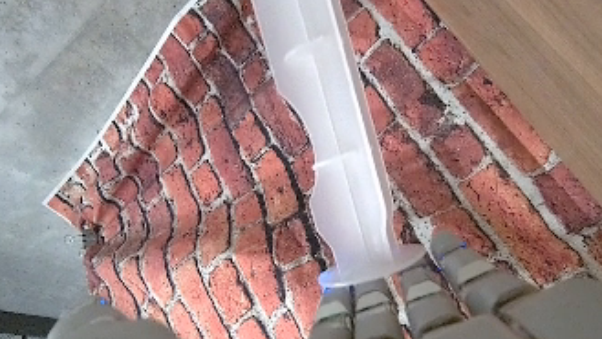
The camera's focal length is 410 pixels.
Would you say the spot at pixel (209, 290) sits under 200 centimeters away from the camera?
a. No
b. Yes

b.

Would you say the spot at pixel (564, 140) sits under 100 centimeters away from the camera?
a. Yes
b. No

a.

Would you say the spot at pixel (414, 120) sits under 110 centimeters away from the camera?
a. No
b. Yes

b.

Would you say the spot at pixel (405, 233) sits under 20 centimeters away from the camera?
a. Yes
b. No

b.

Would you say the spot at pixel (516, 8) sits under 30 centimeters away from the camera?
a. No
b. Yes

a.

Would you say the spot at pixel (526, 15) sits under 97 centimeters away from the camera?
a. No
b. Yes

b.

